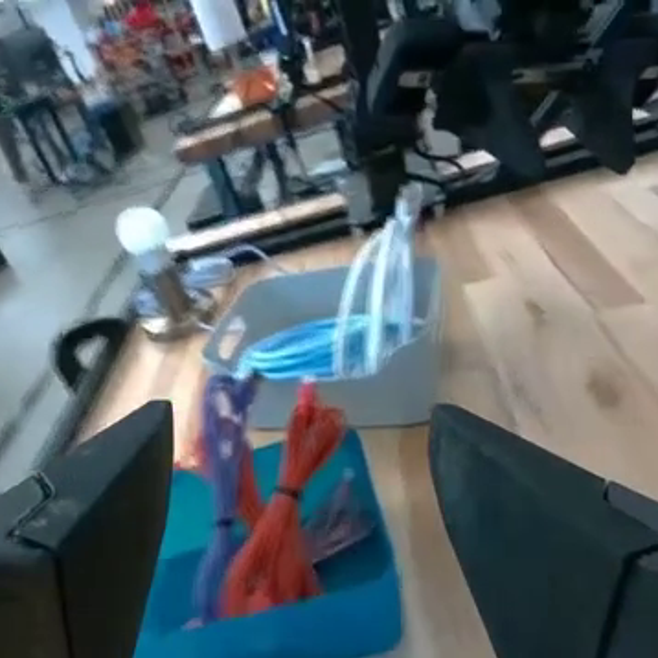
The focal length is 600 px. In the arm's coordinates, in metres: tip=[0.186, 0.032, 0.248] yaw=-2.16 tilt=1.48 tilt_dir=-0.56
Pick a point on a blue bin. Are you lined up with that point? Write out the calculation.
Blue bin: at (331, 623)
Spot straight below the gripper: below the picture
Error right in the picture ~ -0.044 m
Error up in the picture ~ 0.121 m
Picture right, in the arm's axes = (cos(yaw), sin(yaw)) = (cos(-2.16), sin(-2.16)) = (-0.556, -0.831)
Picture up, in the arm's axes = (-sin(yaw), cos(yaw)) = (0.831, -0.556)
Move = error right * picture right + error up * picture up = -0.044 * (-0.556, -0.831) + 0.121 * (0.831, -0.556) = (0.125, -0.031) m
New position = tip + move = (0.186, 0.032) + (0.125, -0.031) = (0.311, 0.001) m
Length of the move = sqrt(0.125**2 + (-0.031)**2) = 0.129 m
Lined up (within 0.02 m)? 0.129 >= 0.02, so no
